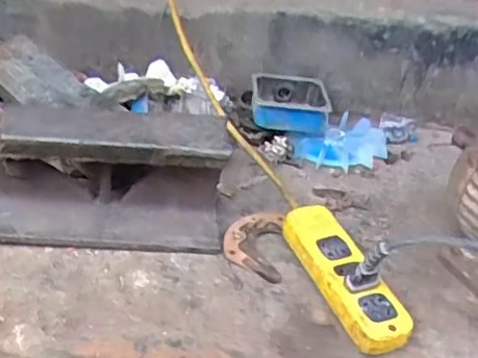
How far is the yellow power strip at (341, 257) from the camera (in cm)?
64.2
